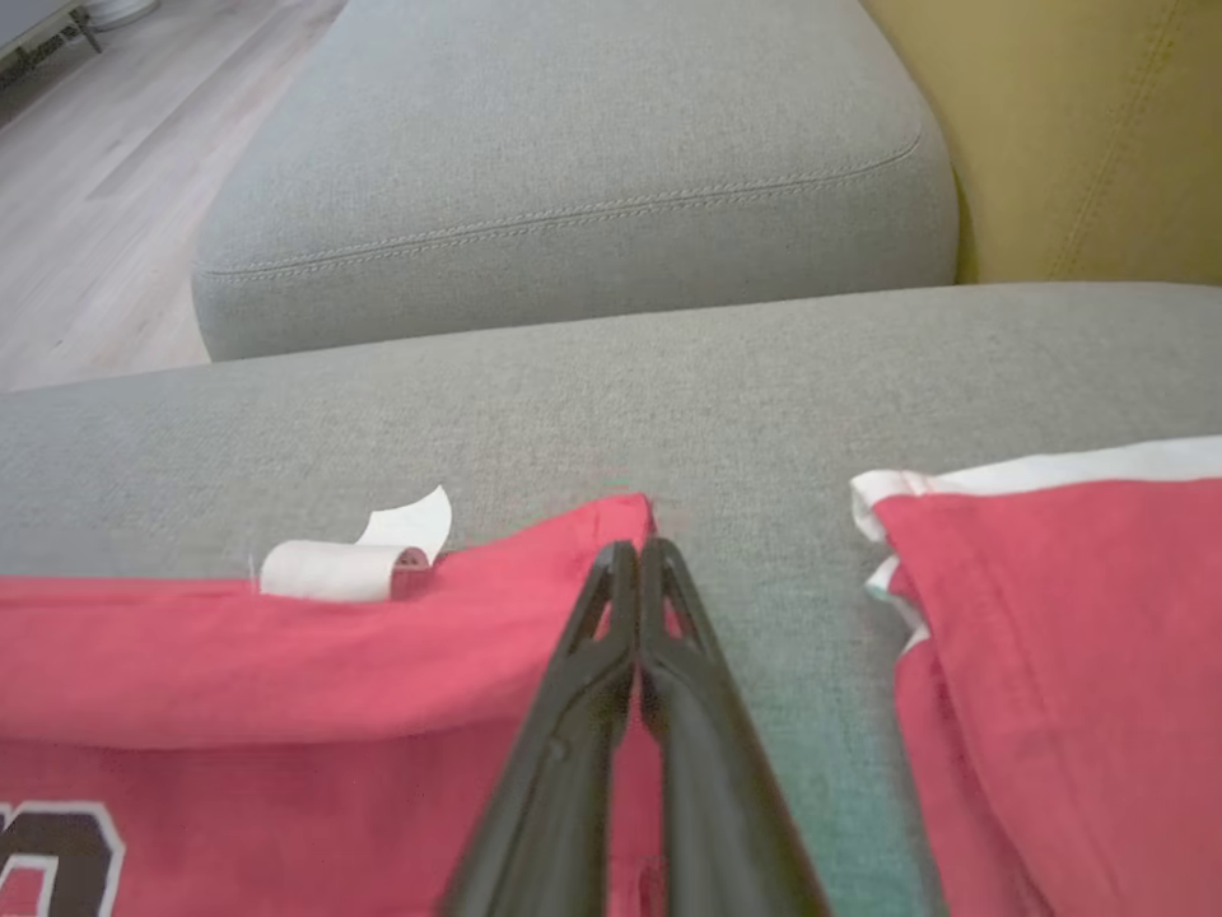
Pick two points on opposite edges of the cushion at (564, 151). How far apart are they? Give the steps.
Actual size ≈ 49.3 cm
Edge pixels: (225, 187), (930, 114)
Size in the image = √((930 − 225)² + (187 − 114)²) = 709 px
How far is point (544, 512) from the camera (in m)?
0.20
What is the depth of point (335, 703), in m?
0.14
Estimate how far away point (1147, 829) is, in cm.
9.8
